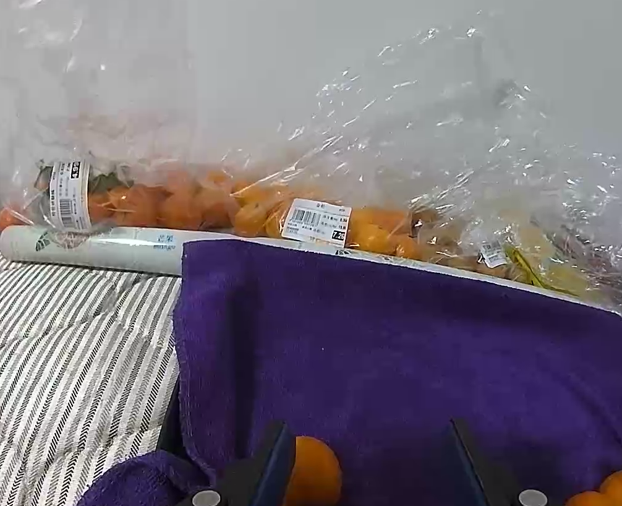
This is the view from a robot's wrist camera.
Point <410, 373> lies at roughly 20.7 cm from the camera.
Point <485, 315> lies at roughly 25.3 cm from the camera.
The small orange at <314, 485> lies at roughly 11.9 cm from the camera.
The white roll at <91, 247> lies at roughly 25.9 cm from the camera.
